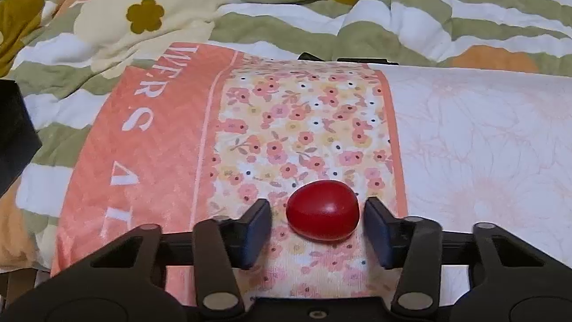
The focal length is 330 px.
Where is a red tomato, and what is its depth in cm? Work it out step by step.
Pixel: (322, 209)
Endpoints: (322, 180), (322, 241)
Size in the image = 241 - 180 = 61 px
Physical size ≈ 3.0 cm
Distance = focal length * physical size / size in the image = 330 * 3.0 / 61 = 16.2 cm
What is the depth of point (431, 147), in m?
0.197
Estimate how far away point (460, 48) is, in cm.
51.2
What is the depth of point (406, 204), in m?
0.177
